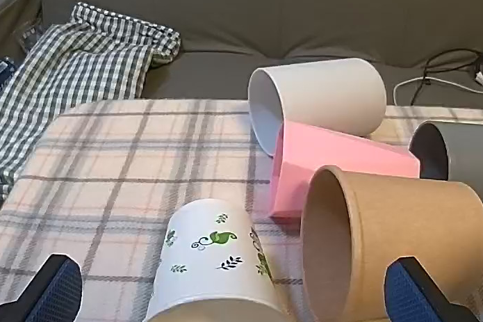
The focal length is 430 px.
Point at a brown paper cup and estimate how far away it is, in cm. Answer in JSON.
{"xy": [361, 222], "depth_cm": 18.1}
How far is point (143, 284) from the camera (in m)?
0.25
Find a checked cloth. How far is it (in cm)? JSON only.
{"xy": [99, 56], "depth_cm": 78.9}
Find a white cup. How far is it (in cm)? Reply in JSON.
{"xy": [338, 94], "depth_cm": 32.1}
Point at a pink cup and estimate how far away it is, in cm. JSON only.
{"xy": [303, 147], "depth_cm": 25.9}
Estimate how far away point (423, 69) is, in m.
0.90
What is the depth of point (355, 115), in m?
0.33
